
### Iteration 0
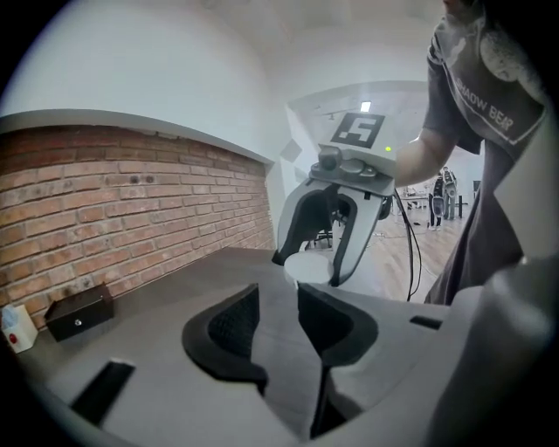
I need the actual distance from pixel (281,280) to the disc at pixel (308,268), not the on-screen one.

329 millimetres

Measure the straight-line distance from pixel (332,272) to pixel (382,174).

117 millimetres

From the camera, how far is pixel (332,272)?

106 millimetres


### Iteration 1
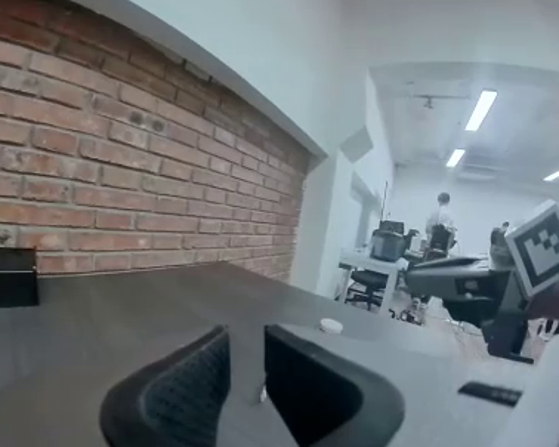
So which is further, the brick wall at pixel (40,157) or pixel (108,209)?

Pixel (108,209)

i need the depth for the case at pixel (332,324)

499 millimetres

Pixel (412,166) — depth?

4411 millimetres

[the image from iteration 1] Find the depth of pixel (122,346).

263 millimetres

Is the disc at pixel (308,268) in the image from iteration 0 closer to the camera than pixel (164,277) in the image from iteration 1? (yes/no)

Yes

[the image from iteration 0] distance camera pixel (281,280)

408 millimetres

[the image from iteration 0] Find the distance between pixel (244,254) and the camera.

678 millimetres

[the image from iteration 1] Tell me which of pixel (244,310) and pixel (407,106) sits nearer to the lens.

Pixel (244,310)

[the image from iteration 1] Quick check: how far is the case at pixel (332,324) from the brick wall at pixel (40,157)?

781 millimetres

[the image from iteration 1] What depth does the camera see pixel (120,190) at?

509 millimetres

